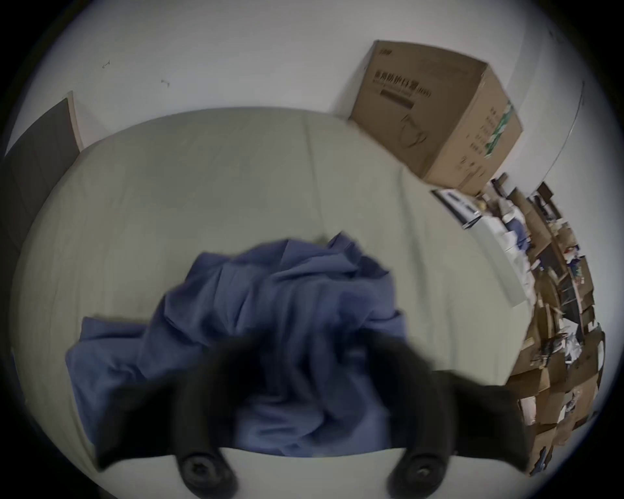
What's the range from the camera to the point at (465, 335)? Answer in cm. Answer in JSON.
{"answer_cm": 21.4}
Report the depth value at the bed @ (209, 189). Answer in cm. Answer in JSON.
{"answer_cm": 26.0}
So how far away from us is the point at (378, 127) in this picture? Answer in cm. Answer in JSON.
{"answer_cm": 65.1}
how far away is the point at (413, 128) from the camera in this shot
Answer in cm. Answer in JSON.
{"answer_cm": 49.2}
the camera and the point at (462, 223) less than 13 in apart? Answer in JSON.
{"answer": false}
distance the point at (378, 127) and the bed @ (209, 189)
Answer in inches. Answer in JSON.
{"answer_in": 29.0}
